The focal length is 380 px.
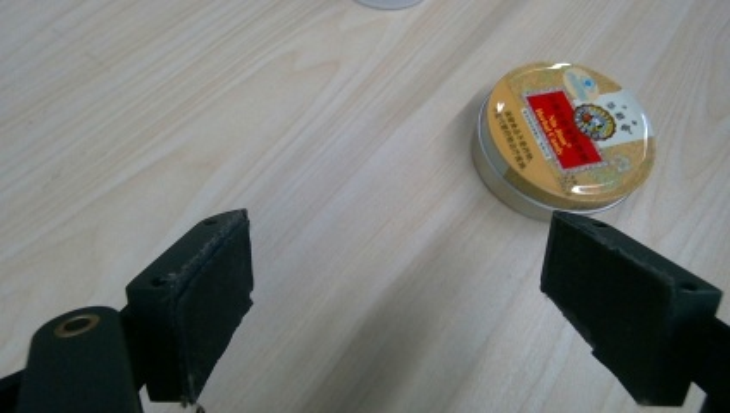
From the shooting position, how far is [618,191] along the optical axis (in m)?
0.143

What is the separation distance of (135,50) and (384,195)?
0.490 ft

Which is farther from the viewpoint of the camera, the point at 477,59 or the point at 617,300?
the point at 477,59

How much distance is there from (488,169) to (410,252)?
0.048 meters

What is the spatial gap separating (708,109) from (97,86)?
308 millimetres

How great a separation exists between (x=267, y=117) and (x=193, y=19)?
0.078m

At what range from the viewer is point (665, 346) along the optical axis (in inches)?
2.51

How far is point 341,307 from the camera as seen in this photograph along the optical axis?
0.475ft

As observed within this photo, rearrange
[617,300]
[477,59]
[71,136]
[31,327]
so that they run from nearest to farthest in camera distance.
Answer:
[617,300] → [31,327] → [71,136] → [477,59]

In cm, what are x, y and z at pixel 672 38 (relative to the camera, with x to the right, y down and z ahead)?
(17.5, -9.6, 21.1)

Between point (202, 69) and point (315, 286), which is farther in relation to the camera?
point (202, 69)

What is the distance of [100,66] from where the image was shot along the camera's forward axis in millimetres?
185

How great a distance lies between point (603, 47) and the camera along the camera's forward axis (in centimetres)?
20.6

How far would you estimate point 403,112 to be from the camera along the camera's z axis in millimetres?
182

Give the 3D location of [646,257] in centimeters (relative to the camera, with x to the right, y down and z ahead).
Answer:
(5.3, 1.0, 7.0)

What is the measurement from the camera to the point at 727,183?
17.5 centimetres

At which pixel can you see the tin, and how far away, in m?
[562,140], 0.152 m

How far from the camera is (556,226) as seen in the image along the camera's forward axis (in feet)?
0.293
